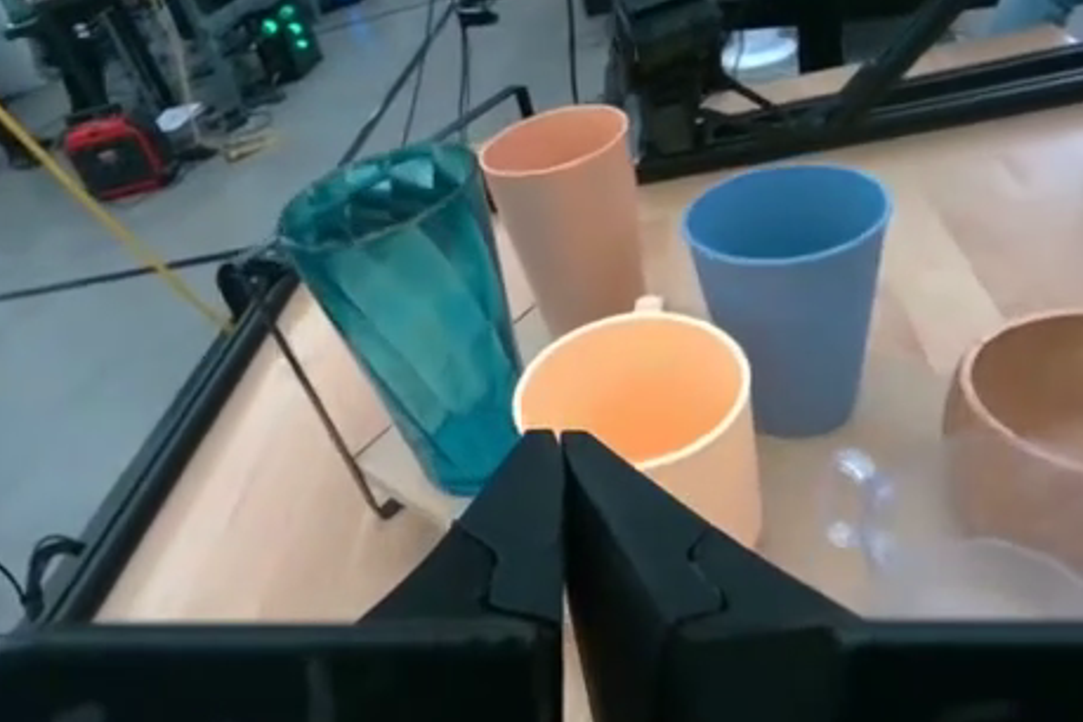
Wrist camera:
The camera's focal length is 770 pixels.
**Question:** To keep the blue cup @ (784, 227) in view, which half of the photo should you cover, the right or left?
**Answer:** left

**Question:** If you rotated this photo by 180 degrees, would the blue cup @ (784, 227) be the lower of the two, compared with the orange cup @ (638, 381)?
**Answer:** yes

